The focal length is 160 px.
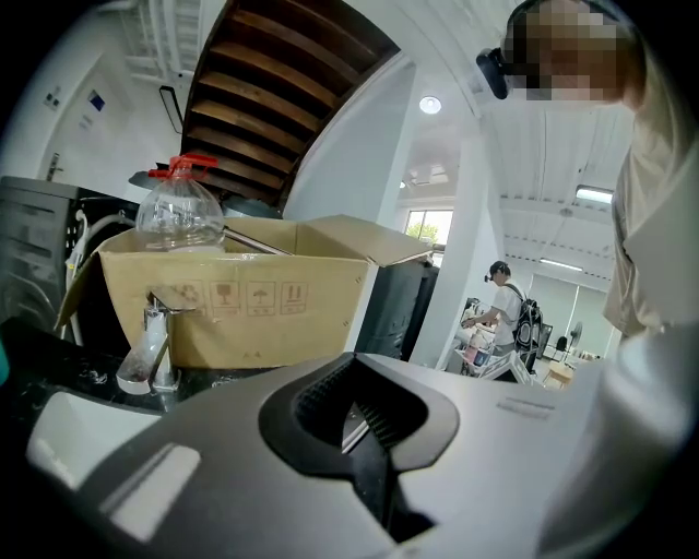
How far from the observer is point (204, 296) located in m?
0.214

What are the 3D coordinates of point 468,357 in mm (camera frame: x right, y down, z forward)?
(662, 459, 761)

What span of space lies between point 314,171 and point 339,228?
120.7cm

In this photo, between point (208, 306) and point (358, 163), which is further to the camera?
point (358, 163)

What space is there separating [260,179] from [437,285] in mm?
2084

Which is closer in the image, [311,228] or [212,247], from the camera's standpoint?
[212,247]

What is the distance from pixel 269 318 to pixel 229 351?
0.110 metres

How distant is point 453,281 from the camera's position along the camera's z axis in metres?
1.151

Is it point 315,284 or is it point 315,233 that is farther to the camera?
point 315,233

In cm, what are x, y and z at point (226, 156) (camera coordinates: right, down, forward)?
(-130.6, -126.7, 126.0)

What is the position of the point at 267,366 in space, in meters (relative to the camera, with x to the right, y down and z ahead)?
(-0.189, 0.203, 0.322)

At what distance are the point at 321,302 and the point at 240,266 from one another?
0.553 feet

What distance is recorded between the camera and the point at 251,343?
0.933 feet

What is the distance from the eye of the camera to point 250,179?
1.514m

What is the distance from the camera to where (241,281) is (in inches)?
9.40

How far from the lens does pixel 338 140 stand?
1.188 metres

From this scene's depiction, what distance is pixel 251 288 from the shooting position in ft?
0.823

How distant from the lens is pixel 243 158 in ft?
4.297

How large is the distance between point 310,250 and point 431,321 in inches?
43.51

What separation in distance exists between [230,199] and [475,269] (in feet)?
6.280

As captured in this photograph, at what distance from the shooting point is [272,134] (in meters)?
1.147

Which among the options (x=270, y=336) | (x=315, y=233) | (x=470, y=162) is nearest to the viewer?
(x=270, y=336)

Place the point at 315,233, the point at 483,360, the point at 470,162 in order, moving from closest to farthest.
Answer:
the point at 315,233 → the point at 483,360 → the point at 470,162
